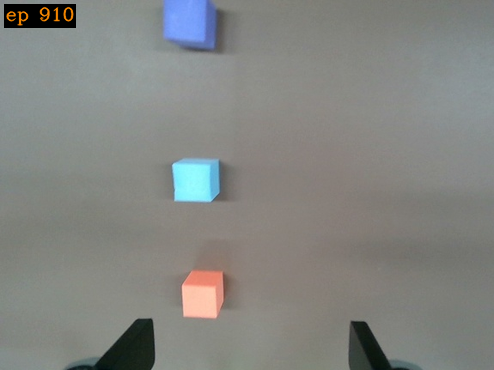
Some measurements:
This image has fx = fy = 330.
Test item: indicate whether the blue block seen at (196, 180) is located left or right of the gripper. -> Left
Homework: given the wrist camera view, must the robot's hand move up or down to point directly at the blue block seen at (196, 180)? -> Up
